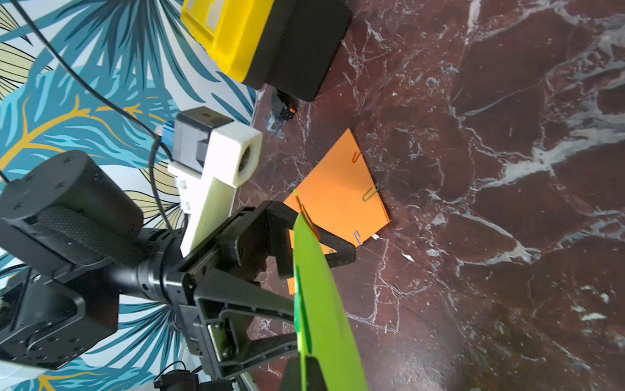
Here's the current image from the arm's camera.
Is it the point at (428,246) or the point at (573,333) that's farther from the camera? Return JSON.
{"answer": "point at (428,246)"}
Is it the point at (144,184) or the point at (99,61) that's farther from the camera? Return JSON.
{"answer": "point at (144,184)"}
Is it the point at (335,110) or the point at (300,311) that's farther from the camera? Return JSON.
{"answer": "point at (335,110)"}
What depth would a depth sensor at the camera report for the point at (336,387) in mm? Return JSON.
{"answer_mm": 99}
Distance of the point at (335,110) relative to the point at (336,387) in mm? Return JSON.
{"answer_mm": 399}
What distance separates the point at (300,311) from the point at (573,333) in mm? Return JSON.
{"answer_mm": 230}
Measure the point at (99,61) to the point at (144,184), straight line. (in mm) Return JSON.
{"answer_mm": 240}
